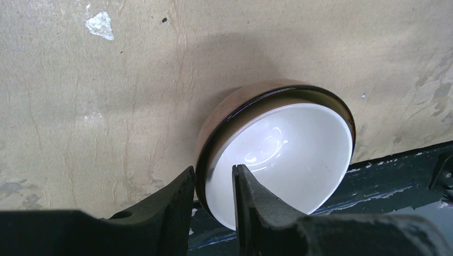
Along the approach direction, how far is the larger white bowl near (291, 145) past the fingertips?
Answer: Something like 3.8 cm.
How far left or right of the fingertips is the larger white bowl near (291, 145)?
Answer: 5.9 cm to the right, roughly.
